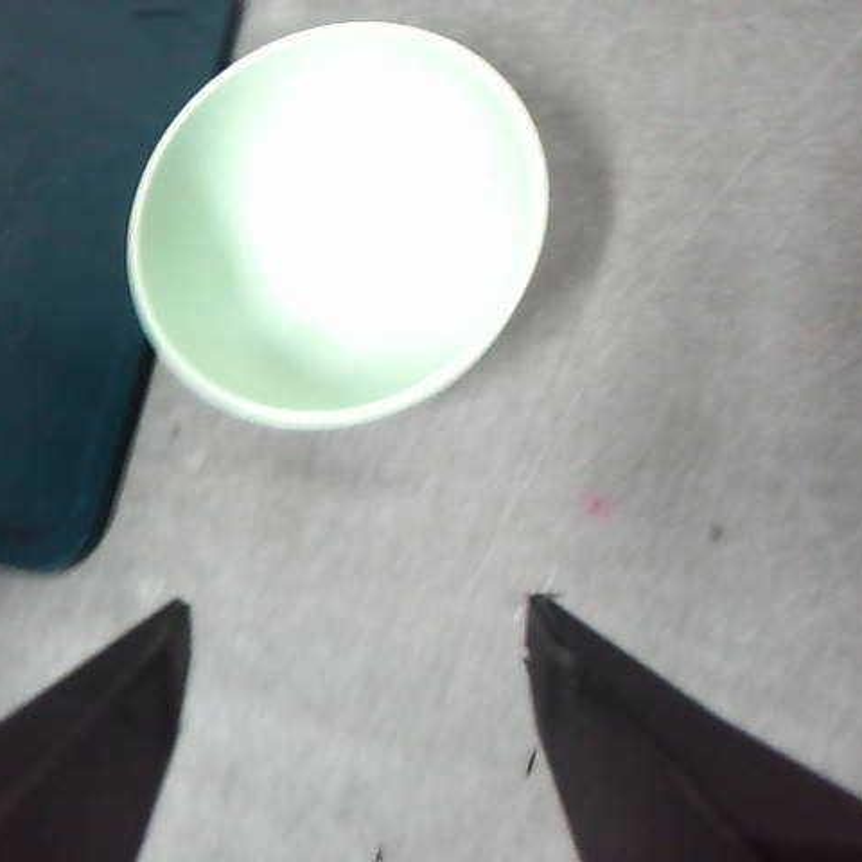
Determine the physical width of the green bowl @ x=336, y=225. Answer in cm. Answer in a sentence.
I'd estimate 13.8 cm.
